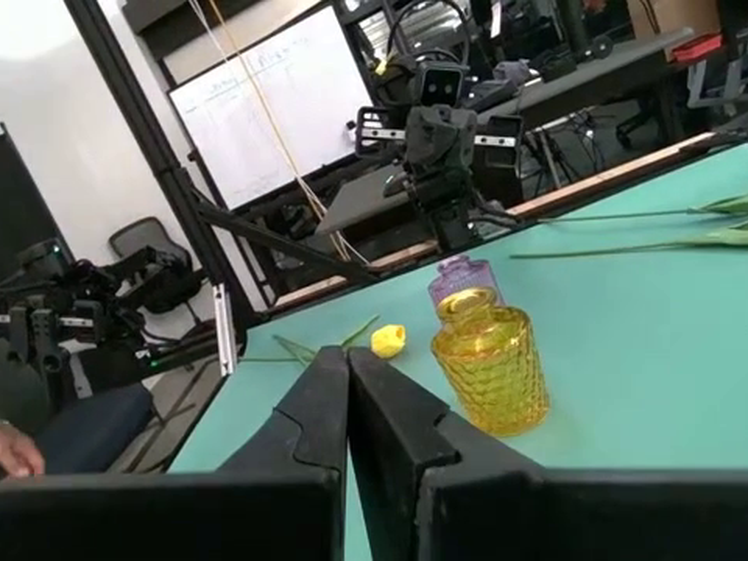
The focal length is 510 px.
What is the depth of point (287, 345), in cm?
73.4
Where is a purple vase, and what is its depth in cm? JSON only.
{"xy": [463, 273], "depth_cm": 50.3}
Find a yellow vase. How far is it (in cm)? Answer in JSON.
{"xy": [485, 351], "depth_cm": 35.6}
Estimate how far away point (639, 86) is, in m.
0.998
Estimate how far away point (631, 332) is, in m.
0.417
